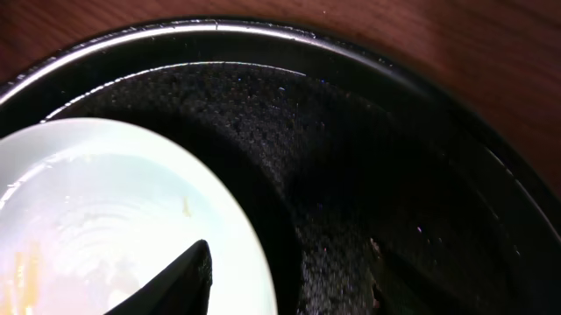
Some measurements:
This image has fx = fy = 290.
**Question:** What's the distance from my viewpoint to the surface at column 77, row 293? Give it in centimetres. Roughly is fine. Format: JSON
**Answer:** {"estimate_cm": 15}

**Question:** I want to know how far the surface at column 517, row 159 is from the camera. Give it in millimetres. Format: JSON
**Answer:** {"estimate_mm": 119}

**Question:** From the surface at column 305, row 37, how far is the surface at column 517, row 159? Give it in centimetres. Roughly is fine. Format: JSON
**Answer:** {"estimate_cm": 10}

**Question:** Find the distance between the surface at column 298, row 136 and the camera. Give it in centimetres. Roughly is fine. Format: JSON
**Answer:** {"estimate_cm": 14}

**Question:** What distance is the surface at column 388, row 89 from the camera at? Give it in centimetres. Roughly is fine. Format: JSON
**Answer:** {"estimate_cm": 13}

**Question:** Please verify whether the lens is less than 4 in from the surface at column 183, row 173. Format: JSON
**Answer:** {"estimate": false}

